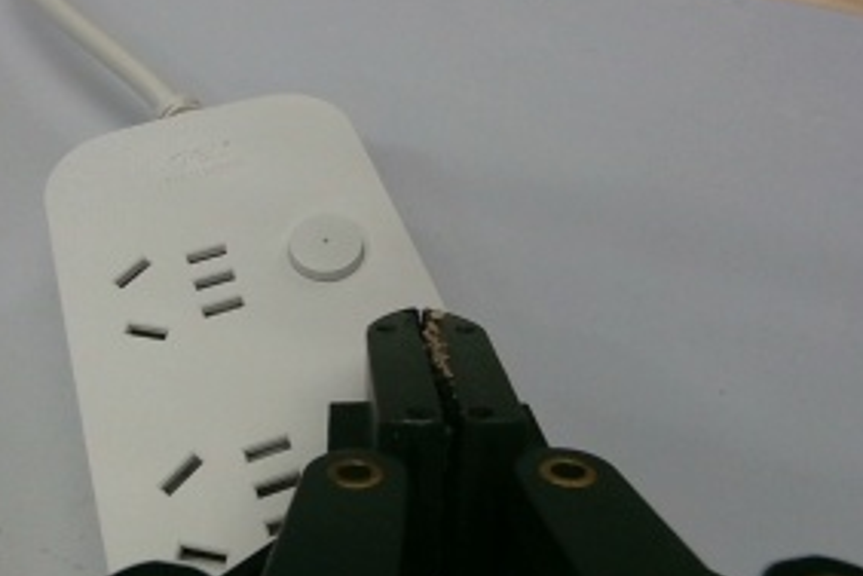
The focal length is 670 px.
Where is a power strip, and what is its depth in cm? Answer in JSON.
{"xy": [206, 335], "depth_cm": 12.0}
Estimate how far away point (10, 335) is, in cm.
15.4
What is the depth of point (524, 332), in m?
0.157
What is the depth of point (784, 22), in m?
0.216
